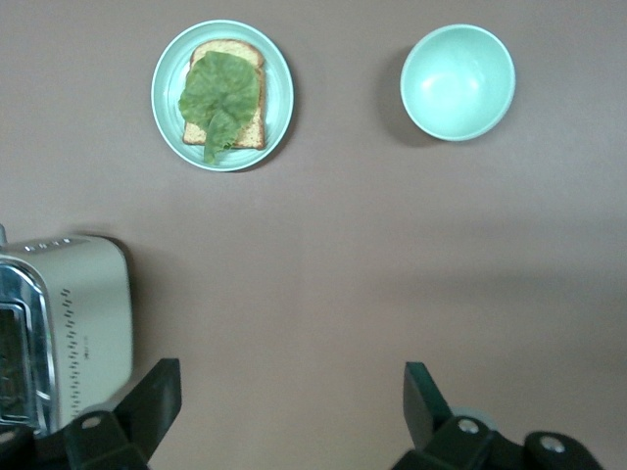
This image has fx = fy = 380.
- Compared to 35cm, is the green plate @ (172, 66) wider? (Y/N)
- N
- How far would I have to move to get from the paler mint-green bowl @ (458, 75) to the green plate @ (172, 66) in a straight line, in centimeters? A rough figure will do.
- 39cm
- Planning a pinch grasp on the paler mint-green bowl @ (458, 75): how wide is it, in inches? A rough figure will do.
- 5in
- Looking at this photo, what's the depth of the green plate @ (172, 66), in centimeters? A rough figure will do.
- 53cm
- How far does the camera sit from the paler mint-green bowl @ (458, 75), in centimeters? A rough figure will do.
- 50cm
